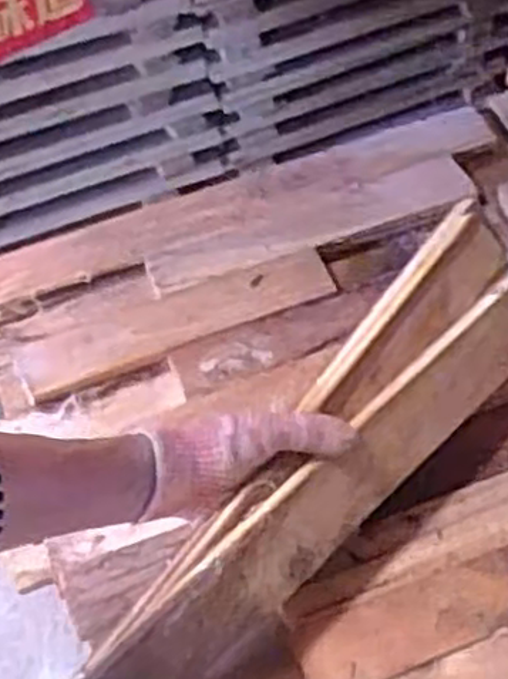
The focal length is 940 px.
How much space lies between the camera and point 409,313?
692 mm

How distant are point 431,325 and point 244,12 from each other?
2.550ft

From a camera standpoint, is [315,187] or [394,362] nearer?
[394,362]

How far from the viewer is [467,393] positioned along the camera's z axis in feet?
2.234

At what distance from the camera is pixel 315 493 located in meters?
0.616

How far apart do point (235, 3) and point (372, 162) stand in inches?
20.19

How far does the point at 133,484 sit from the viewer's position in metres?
0.569

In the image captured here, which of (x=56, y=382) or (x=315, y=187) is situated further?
(x=315, y=187)

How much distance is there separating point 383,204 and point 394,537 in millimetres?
336

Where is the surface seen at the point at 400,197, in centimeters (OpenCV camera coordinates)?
(13.6, -12.9, 88.5)

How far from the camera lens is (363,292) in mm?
817

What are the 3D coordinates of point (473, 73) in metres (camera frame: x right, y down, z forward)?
(0.362, -0.432, 1.594)

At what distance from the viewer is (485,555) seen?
652 millimetres

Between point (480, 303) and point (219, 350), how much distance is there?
0.697 feet

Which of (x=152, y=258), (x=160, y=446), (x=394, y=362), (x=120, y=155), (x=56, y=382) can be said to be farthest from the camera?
(x=120, y=155)

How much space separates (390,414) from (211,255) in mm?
261

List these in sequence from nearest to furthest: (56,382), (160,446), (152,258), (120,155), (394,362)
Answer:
(160,446), (394,362), (56,382), (152,258), (120,155)

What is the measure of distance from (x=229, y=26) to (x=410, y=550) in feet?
2.969

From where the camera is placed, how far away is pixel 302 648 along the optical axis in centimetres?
62.8

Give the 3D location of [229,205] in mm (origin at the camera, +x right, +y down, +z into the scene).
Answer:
(-21, -119, 879)

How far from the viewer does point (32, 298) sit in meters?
0.848

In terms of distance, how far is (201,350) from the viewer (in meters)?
0.787

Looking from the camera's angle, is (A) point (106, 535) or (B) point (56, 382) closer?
(A) point (106, 535)
